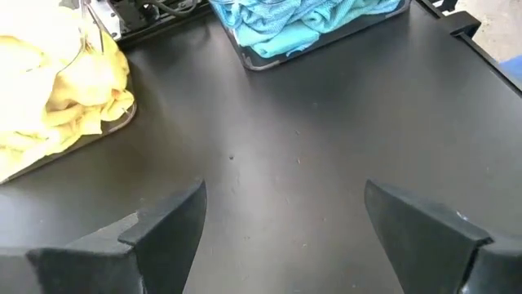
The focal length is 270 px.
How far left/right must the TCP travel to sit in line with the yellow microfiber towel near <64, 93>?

0.233 m left

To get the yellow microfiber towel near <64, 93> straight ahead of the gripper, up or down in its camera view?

up

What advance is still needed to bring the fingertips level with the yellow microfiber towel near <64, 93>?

0.198 m

